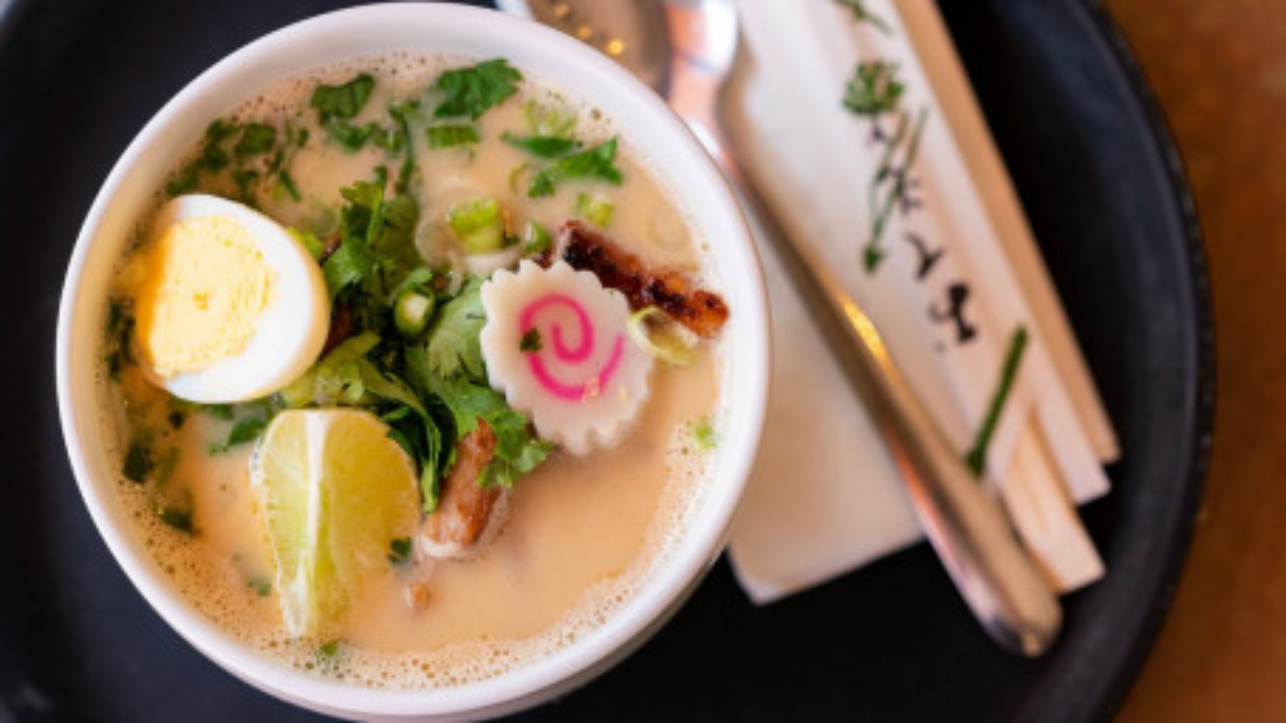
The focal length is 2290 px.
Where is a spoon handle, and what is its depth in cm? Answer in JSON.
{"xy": [894, 405], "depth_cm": 57.7}
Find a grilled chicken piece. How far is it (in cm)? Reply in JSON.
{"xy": [640, 278], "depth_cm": 53.6}
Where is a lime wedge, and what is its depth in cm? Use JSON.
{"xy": [332, 509], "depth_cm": 51.4}
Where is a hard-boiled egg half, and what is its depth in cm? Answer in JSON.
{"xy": [227, 303], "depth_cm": 52.8}
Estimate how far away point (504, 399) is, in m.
0.53
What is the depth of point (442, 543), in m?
0.53
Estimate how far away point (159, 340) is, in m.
0.53
